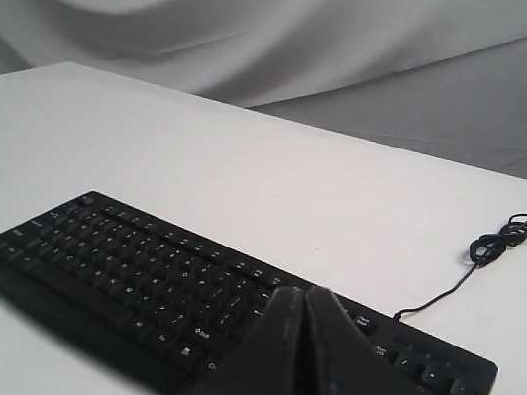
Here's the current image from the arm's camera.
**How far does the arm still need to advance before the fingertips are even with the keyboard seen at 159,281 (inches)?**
Looks like 9.9 inches.

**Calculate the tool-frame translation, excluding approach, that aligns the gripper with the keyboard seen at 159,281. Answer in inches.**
Move the gripper 4.3 inches to the left and 4.6 inches down.

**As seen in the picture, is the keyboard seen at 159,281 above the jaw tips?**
Yes.

